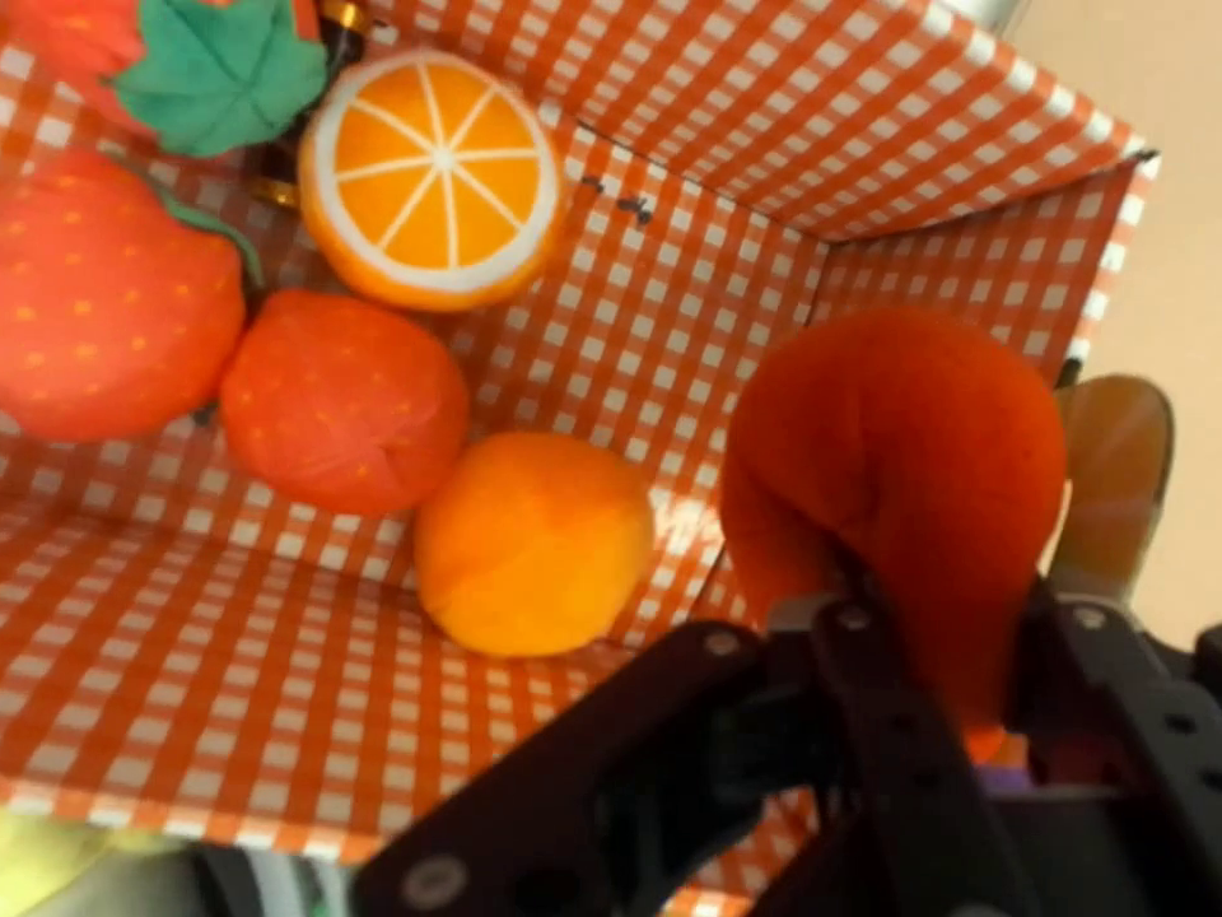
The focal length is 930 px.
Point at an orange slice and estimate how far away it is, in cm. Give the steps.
Pixel: (432, 180)
Endpoints: (362, 292), (498, 80)
Apparent span = √((498 − 362)² + (292 − 80)²) = 252 px
Real span ≈ 5.7 cm
Depth = focal length × real span / apparent span = 930 × 5.7 / 252 = 21.0 cm
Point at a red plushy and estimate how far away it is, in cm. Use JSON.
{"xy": [903, 438], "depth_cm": 13.6}
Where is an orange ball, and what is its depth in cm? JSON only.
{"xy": [533, 541], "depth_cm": 22.1}
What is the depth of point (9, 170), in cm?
22.0
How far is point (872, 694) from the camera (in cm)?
10.2
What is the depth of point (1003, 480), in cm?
13.2
